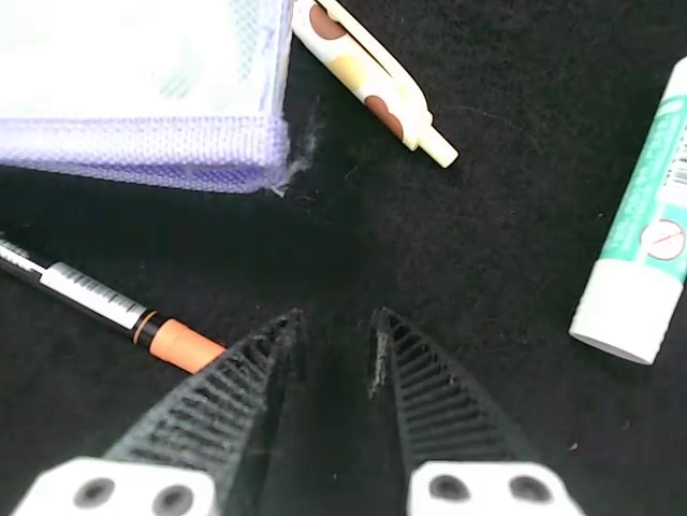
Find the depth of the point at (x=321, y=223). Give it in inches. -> 5.7 in
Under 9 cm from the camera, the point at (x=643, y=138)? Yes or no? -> No
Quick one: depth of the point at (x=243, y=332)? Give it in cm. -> 14.3 cm
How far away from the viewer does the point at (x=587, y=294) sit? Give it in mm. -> 135 mm
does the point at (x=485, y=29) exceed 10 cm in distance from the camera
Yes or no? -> Yes
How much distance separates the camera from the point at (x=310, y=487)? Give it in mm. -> 140 mm
